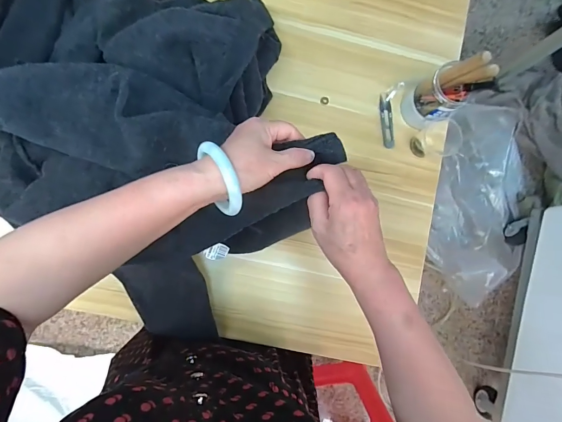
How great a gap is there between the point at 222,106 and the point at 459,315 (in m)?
1.302

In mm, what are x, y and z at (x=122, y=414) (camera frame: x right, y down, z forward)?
(-106, 136, 221)

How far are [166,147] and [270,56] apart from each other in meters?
0.247

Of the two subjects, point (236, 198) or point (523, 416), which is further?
point (523, 416)

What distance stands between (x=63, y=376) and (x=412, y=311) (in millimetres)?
1284

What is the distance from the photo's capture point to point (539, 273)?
44.28 inches

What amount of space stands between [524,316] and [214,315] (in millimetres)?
1127

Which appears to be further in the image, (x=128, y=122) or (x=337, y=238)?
(x=128, y=122)

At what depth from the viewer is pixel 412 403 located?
1.017 ft

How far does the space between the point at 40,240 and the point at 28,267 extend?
2.0 cm

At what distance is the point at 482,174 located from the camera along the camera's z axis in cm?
134.8

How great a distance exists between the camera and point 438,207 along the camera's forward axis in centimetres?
136.3

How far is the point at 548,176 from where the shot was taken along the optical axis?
1.341 metres

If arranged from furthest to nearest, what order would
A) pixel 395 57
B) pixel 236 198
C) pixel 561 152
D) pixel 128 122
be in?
pixel 561 152 → pixel 395 57 → pixel 128 122 → pixel 236 198

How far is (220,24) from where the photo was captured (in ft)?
1.485

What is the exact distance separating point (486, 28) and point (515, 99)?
33.4 centimetres

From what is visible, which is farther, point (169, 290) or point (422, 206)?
point (422, 206)

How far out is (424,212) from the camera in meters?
0.615

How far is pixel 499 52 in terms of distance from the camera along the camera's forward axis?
1.374m

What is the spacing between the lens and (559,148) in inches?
50.43

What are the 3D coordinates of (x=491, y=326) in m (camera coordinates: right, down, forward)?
(0.873, 0.476, 1.367)

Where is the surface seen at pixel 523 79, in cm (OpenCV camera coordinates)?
(98.5, -53.6, 134.2)

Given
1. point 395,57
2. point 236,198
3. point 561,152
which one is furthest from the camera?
point 561,152
